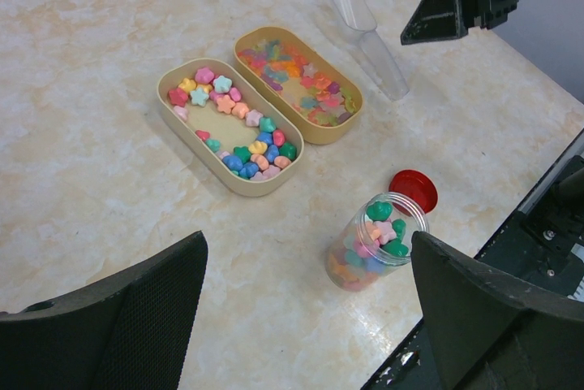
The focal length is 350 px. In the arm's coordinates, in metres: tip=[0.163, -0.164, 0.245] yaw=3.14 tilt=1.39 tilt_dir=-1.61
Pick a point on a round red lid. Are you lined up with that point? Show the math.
Round red lid: pixel (411, 183)
Going straight down, the gripper lands at: (263, 328)
Error right in the image ≈ 0.184 m
Error up in the image ≈ 0.185 m
Image right, in the arm's axes = (cos(yaw), sin(yaw)) = (cos(3.14), sin(3.14)) = (-1.000, 0.002)
Image up, in the arm's axes = (-sin(yaw), cos(yaw)) = (-0.002, -1.000)
Move = error right * image right + error up * image up = 0.184 * (-1.000, 0.002) + 0.185 * (-0.002, -1.000) = (-0.184, -0.185) m
Goal = tip + move = (0.163, -0.164) + (-0.184, -0.185) = (-0.021, -0.349) m
Length of the move = sqrt((-0.184)^2 + (-0.185)^2) = 0.261 m
Lined up (within 0.02 m)? 0.261 >= 0.02, so no
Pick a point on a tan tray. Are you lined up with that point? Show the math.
Tan tray: pixel (228, 129)
Going straight down, the gripper lands at: (263, 328)
Error right in the image ≈ -0.059 m
Error up in the image ≈ 0.235 m
Image right, in the arm's axes = (cos(yaw), sin(yaw)) = (cos(3.14), sin(3.14)) = (-1.000, 0.002)
Image up, in the arm's axes = (-sin(yaw), cos(yaw)) = (-0.002, -1.000)
Move = error right * image right + error up * image up = -0.059 * (-1.000, 0.002) + 0.235 * (-0.002, -1.000) = (0.059, -0.235) m
Goal = tip + move = (0.163, -0.164) + (0.059, -0.235) = (0.222, -0.399) m
Length of the move = sqrt(0.059^2 + (-0.235)^2) = 0.242 m
Lined up (within 0.02 m)? 0.242 >= 0.02, so no
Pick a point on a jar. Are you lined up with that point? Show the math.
Jar: pixel (359, 262)
Going straight down, the gripper lands at: (263, 328)
Error right in the image ≈ 0.080 m
Error up in the image ≈ 0.049 m
Image right, in the arm's axes = (cos(yaw), sin(yaw)) = (cos(3.14), sin(3.14)) = (-1.000, 0.002)
Image up, in the arm's axes = (-sin(yaw), cos(yaw)) = (-0.002, -1.000)
Move = error right * image right + error up * image up = 0.080 * (-1.000, 0.002) + 0.049 * (-0.002, -1.000) = (-0.080, -0.049) m
Goal = tip + move = (0.163, -0.164) + (-0.080, -0.049) = (0.083, -0.213) m
Length of the move = sqrt((-0.080)^2 + (-0.049)^2) = 0.094 m
Lined up (within 0.02 m)? 0.094 >= 0.02, so no
